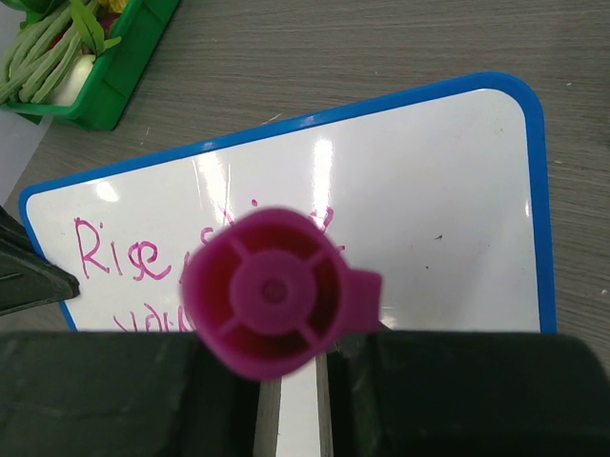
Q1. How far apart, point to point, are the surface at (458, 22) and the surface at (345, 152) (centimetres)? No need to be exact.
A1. It's about 25 centimetres.

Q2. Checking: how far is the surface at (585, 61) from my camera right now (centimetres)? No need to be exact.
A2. Around 27 centimetres.

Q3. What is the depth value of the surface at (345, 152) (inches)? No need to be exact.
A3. I'd say 6 inches.

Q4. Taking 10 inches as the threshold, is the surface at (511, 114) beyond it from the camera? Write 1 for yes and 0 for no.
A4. 0

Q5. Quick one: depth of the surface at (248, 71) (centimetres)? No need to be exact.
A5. Approximately 43 centimetres.

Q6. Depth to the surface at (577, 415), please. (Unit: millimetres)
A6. That's 30 millimetres.

